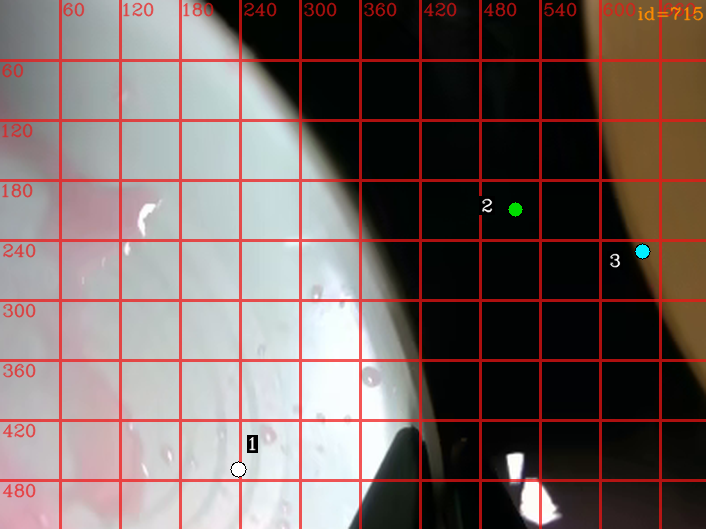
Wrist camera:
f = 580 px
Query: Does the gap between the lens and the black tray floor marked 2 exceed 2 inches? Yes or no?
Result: Yes.
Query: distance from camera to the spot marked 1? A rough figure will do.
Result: 5 inches.
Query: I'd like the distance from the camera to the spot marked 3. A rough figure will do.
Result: 3 inches.
